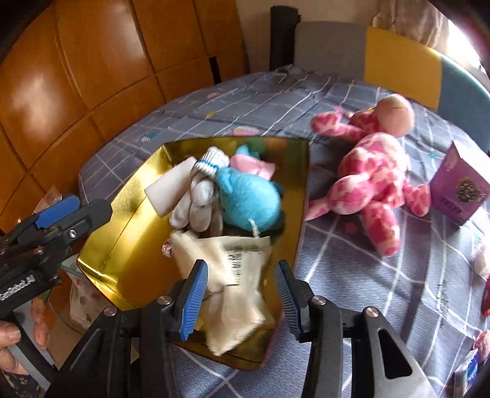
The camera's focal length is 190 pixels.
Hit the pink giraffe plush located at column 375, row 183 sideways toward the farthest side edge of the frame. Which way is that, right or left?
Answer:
left
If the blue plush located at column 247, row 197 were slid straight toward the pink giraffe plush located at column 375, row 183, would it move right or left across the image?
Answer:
right
